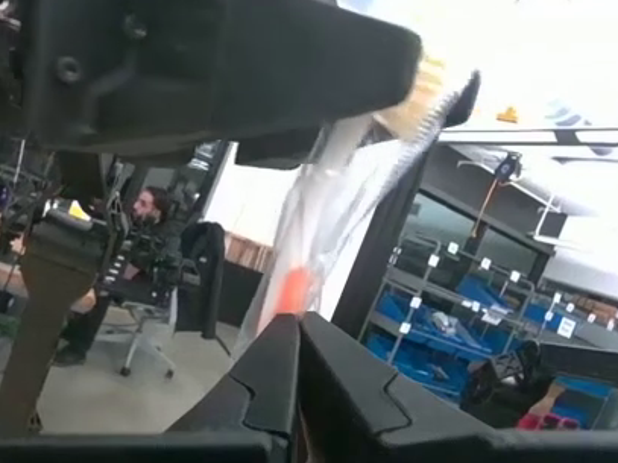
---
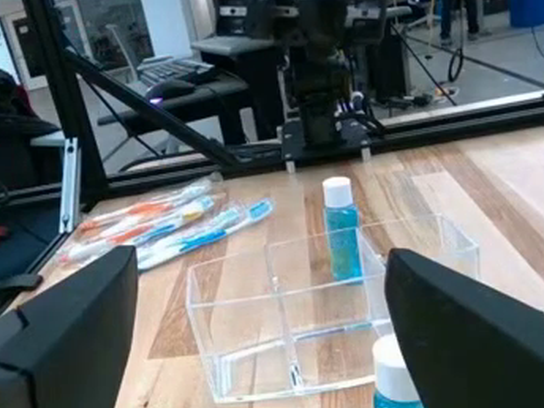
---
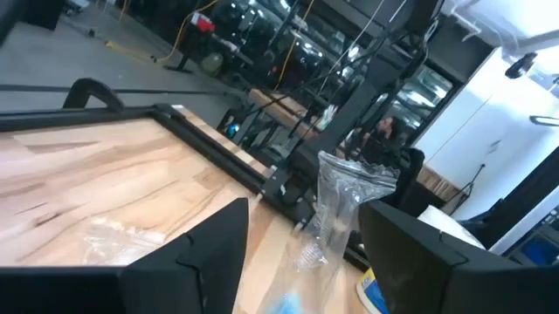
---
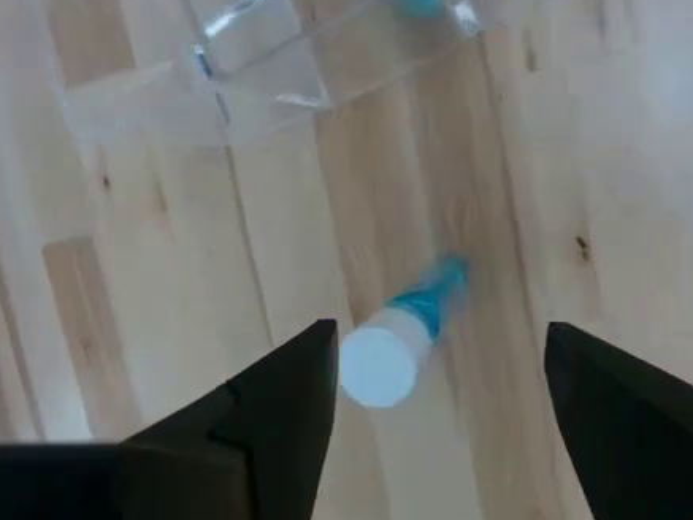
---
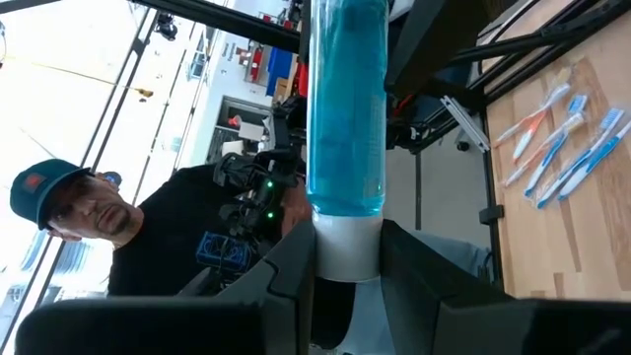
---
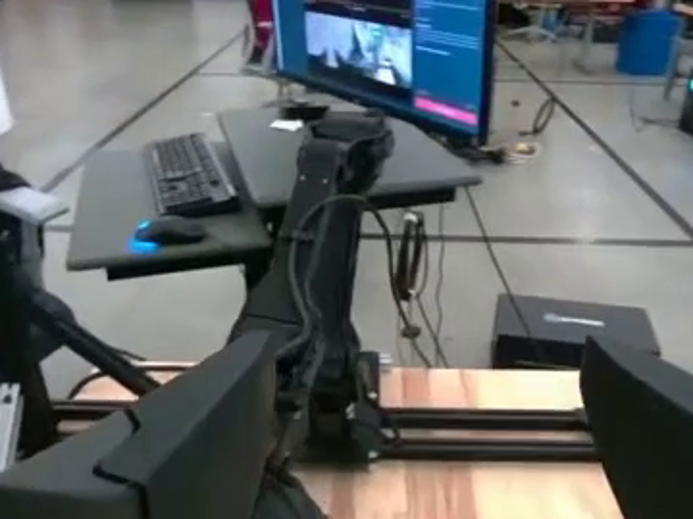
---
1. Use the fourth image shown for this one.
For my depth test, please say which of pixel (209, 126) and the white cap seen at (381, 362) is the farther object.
Pixel (209, 126) sits farther back.
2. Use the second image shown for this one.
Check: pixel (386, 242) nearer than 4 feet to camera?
yes
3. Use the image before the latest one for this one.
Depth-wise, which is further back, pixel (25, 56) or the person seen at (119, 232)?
I think pixel (25, 56).
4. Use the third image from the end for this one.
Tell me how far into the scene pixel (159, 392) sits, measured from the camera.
Around 0.9 feet.
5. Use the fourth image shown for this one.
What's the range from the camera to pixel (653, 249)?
Depth: 0.6 feet.
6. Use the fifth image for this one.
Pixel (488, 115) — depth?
Approximately 2.3 feet.
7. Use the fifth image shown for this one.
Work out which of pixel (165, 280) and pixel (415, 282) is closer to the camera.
The closer one is pixel (415, 282).
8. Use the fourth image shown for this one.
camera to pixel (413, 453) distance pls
It's roughly 0.8 feet from the lens.
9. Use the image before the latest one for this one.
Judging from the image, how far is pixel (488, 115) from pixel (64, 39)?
roughly 9.4 feet
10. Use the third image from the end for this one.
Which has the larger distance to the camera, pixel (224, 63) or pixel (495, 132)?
Pixel (224, 63) is more distant.
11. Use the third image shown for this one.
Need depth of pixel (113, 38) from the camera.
I'd estimate 12.6 feet.
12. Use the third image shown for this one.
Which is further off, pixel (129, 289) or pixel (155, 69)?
Pixel (155, 69) is further away.
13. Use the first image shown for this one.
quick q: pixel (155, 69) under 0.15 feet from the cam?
no
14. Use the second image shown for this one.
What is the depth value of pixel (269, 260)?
It's roughly 1.7 feet from the lens.
